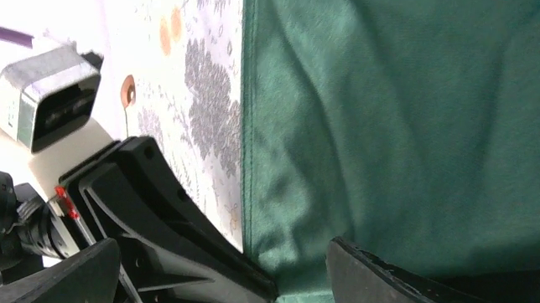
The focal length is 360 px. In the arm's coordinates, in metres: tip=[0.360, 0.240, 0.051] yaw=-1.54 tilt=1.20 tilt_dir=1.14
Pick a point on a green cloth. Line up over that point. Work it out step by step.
Green cloth: pixel (410, 125)
Where the gripper would land: (306, 223)
Gap right in the image ≈ 0.043 m
Gap up in the image ≈ 0.055 m
Image right, in the arm's axes = (cos(yaw), sin(yaw)) = (cos(-1.54), sin(-1.54)) = (0.031, -1.000)
Image up, in the arm's axes = (-sin(yaw), cos(yaw)) = (1.000, 0.031)
Move = gap right * image right + gap up * image up = 0.043 * (0.031, -1.000) + 0.055 * (1.000, 0.031) = (0.056, -0.041) m
Target = tip + move = (0.360, 0.240) + (0.056, -0.041) = (0.416, 0.199) m
Distance to move = sqrt(0.056^2 + (-0.041)^2) = 0.069 m
Already lined up (within 0.02 m)? 0.069 >= 0.02, so no
